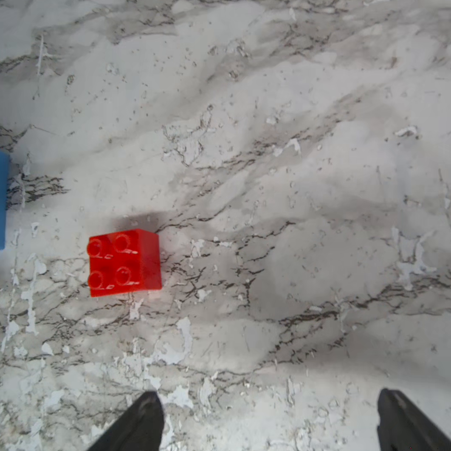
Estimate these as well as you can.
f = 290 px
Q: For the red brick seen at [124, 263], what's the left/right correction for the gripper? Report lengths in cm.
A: Roughly 7.5 centimeters to the left for the red brick seen at [124, 263].
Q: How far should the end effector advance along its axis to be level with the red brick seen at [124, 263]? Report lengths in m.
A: About 0.068 meters.
